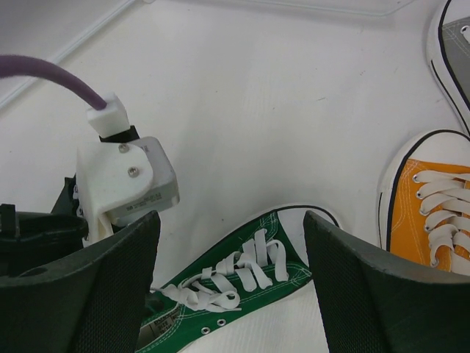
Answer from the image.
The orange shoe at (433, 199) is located 224 millimetres from the end effector's fingertips.
